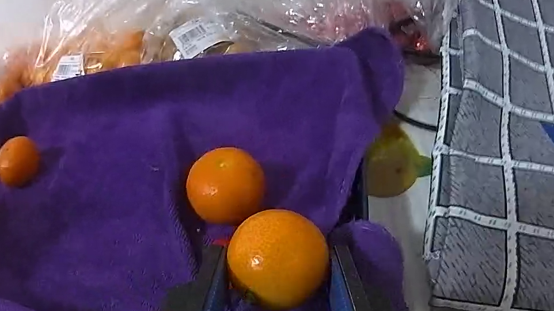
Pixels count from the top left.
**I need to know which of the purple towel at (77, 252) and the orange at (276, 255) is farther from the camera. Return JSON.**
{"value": "purple towel"}

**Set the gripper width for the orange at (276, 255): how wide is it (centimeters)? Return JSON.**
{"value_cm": 3.2}

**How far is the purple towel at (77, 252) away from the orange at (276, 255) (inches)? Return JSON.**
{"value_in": 5.5}

